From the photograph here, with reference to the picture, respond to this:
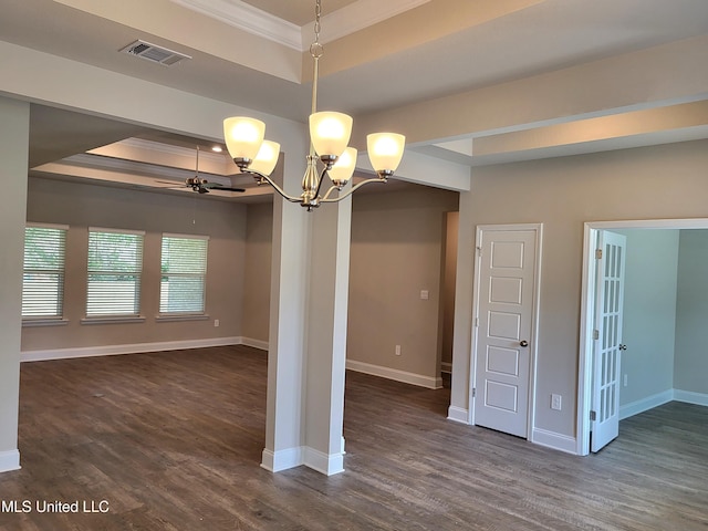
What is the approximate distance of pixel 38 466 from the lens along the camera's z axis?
3830 millimetres

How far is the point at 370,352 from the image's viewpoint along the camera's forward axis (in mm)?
7797

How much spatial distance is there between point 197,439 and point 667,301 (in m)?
5.91

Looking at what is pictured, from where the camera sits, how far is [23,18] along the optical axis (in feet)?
7.99

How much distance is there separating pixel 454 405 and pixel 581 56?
12.9ft

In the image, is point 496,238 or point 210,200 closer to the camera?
point 496,238

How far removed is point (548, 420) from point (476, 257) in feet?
5.70

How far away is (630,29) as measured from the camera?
231 centimetres

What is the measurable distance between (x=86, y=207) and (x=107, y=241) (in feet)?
2.02

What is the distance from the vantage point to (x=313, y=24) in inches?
118

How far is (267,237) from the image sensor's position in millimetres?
9414

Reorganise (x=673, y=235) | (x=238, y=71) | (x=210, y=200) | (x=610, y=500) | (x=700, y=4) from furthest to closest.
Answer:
(x=210, y=200), (x=673, y=235), (x=610, y=500), (x=238, y=71), (x=700, y=4)

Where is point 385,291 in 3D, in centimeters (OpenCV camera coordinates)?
(46, 38, 763)

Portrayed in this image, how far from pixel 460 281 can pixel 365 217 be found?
8.71 feet

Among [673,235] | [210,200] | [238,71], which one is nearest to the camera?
[238,71]

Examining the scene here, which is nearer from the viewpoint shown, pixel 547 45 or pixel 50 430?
pixel 547 45

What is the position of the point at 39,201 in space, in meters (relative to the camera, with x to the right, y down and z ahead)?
(-4.58, -0.93, 7.57)

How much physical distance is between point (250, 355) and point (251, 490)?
5.30 m

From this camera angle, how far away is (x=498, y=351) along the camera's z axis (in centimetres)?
527

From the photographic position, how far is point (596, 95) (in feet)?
9.00

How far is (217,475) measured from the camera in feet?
12.6

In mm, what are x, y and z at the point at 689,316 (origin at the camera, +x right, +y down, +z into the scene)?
(4372, 670, 6770)

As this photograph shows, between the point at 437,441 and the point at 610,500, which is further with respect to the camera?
the point at 437,441
